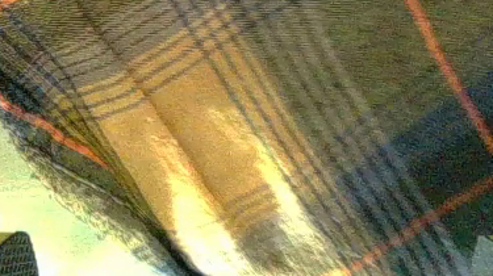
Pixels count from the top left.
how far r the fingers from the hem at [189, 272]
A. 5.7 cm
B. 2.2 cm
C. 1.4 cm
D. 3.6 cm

A.

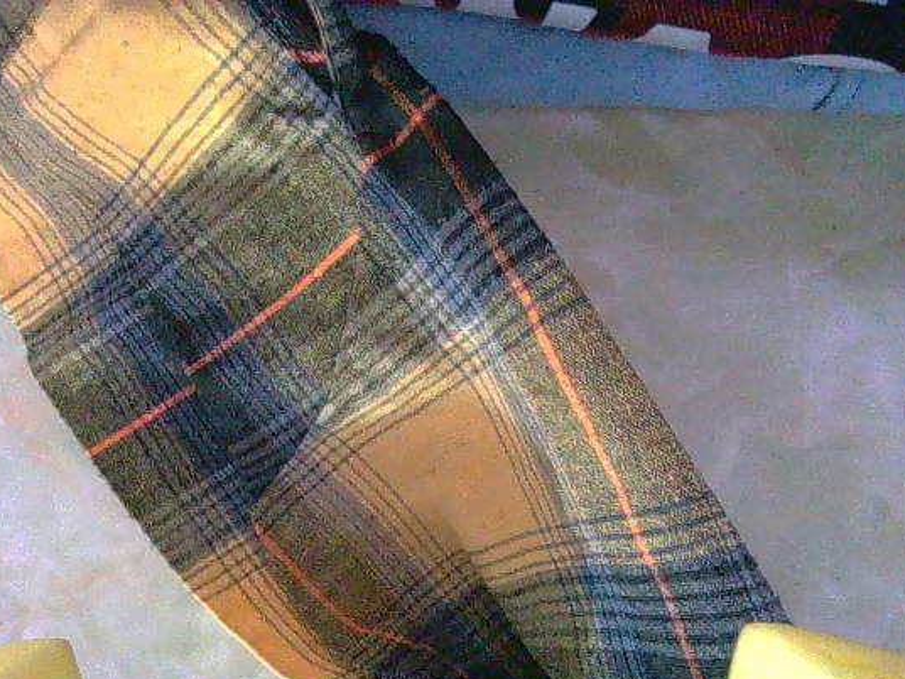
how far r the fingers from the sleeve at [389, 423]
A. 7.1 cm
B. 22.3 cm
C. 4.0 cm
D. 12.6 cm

A.

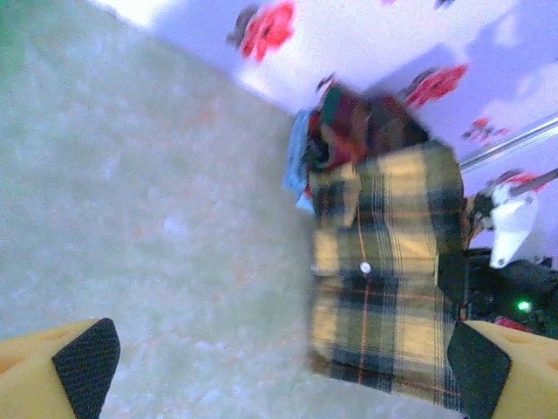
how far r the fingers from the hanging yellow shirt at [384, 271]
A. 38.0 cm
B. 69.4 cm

A.

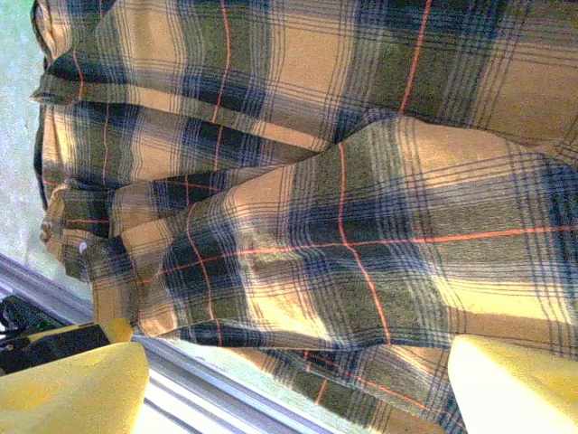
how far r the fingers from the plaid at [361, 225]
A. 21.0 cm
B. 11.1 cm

B.

